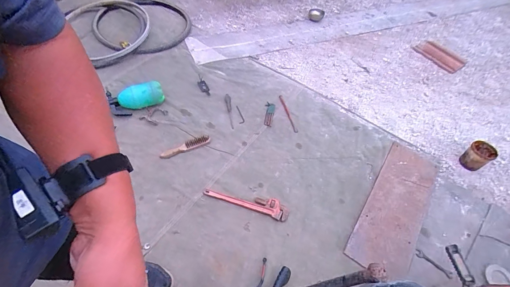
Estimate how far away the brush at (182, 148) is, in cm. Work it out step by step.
Edge pixels: (159, 156), (210, 137)
Physical size parallel to the image plane ~ 27.4 cm
Apparent size = sqrt((210 - 159)**2 + (156 - 137)**2) = 54 px
Focal length ~ 270 px
Depth = focal length * physical size / apparent size = 270 * 27.4 / 54 = 137.0 cm
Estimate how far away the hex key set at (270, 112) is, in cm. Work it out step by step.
Edge pixels: (270, 103), (268, 126)
Physical size parallel to the image plane ~ 13.4 cm
Apparent size = sqrt((270 - 268)**2 + (126 - 103)**2) = 23 px
Depth = focal length * physical size / apparent size = 270 * 13.4 / 23 = 157.3 cm
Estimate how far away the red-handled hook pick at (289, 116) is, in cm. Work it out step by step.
Edge pixels: (279, 95), (296, 132)
Physical size parallel to the image plane ~ 23.6 cm
Apparent size = sqrt((296 - 279)**2 + (132 - 95)**2) = 41 px
Depth = focal length * physical size / apparent size = 270 * 23.6 / 41 = 155.4 cm
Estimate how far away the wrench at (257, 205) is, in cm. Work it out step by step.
Edge pixels: (206, 188), (287, 218)
Physical size parallel to the image plane ~ 39.8 cm
Apparent size = sqrt((287 - 206)**2 + (218 - 188)**2) = 86 px
Depth = focal length * physical size / apparent size = 270 * 39.8 / 86 = 125.0 cm
